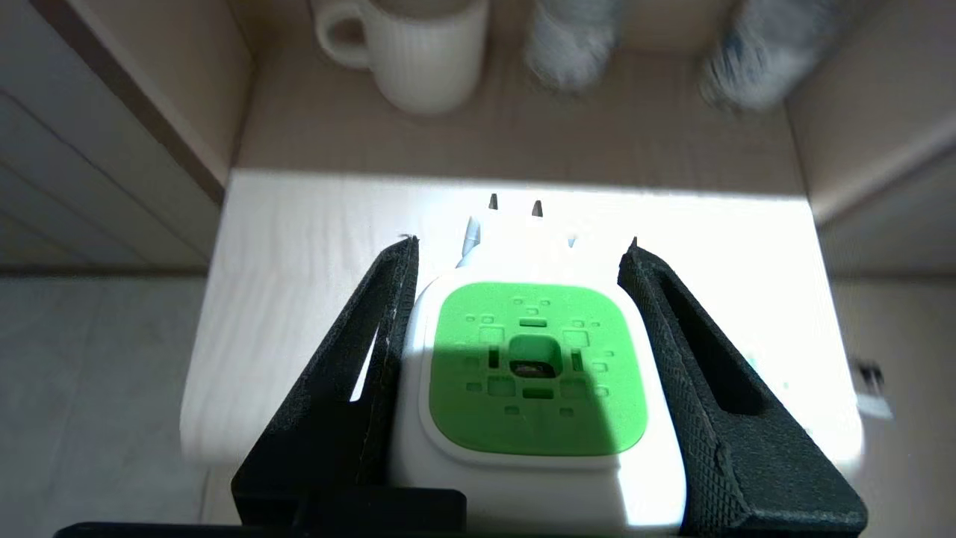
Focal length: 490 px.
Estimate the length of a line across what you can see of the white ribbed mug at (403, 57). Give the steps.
True size ≈ 12.0 cm
Endpoints: (330, 57), (482, 57)
Size in pixels = 482 - 330 = 152 px
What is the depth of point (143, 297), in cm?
112.3
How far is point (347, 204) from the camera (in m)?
0.371
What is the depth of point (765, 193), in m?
0.402
